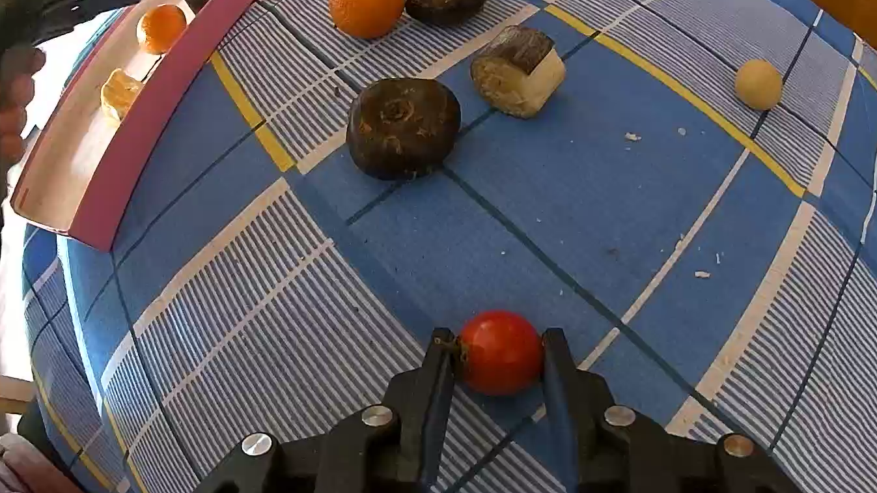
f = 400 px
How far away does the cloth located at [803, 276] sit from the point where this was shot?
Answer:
12.9 cm
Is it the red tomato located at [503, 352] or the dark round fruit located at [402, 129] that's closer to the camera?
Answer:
the red tomato
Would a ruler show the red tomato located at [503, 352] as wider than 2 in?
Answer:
no
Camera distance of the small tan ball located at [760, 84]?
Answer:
15.1 cm
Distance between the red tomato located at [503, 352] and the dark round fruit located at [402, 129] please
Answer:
8.1 cm
